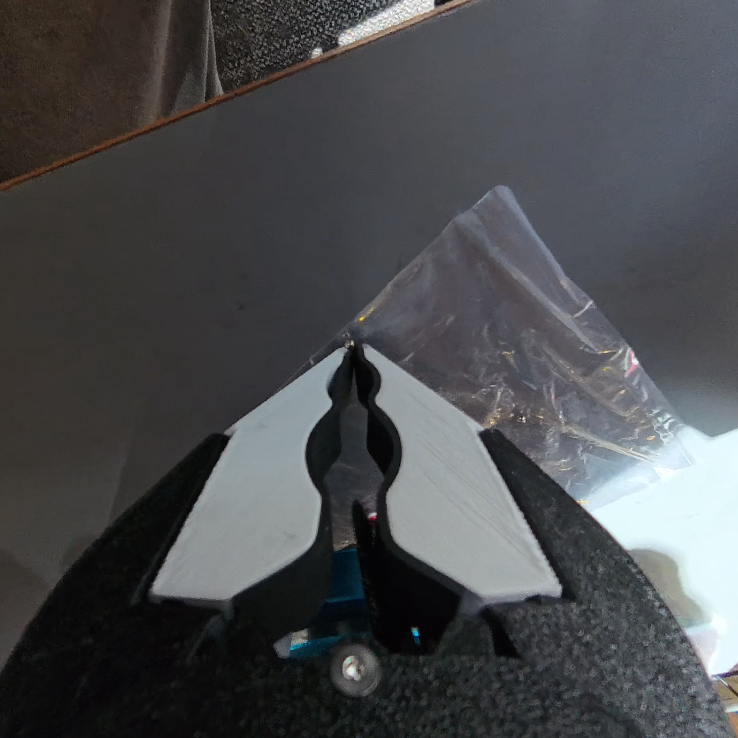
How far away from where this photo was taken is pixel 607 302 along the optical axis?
15.2cm

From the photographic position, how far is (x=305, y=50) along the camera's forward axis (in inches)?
28.42

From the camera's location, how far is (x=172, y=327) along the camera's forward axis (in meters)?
0.14

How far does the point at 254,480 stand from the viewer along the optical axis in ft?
0.27

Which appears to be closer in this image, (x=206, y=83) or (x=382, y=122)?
(x=382, y=122)

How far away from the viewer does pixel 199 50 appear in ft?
0.92

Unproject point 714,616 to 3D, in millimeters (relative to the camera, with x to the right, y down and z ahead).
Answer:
(263, 191, 326)

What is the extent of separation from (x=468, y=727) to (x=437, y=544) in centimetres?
2.7

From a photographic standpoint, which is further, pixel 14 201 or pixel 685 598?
pixel 685 598

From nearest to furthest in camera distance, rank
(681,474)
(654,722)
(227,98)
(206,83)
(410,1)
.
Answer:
(654,722) < (227,98) < (681,474) < (206,83) < (410,1)

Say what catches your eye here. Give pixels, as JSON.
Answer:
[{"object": "clear plastic bag", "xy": [513, 352]}]

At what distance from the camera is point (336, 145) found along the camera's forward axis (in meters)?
0.12

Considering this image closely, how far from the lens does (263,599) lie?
6.3cm

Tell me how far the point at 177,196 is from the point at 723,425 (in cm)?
23.5

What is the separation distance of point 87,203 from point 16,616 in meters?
0.26

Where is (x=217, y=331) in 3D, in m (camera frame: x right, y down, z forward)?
(-0.051, -0.012, 0.144)

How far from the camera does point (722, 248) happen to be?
144mm

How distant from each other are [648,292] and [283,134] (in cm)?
12.7
